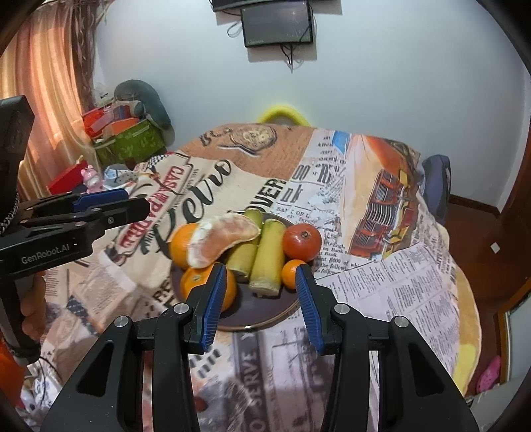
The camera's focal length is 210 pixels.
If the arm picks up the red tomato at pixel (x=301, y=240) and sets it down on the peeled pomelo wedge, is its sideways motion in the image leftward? Yes
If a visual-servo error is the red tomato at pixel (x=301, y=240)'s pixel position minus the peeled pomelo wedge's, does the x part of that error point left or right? Right
